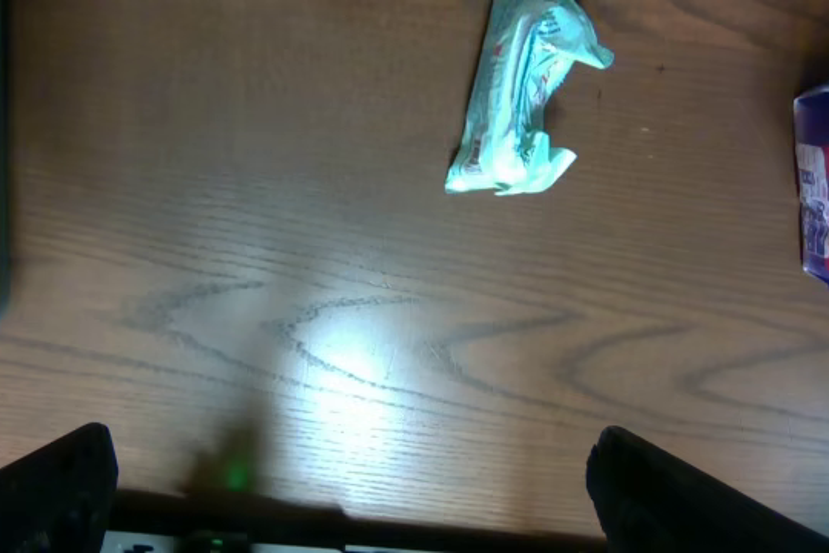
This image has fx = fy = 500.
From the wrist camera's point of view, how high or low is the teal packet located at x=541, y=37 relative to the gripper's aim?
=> Up by 7.1 cm.
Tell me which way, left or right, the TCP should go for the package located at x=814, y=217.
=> Right.
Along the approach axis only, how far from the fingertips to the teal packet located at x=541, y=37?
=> Approximately 20.4 cm.
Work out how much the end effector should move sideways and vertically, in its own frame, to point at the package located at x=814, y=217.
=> Right by 29.3 cm, down by 3.1 cm.
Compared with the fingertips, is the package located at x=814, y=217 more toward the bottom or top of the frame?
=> Top.
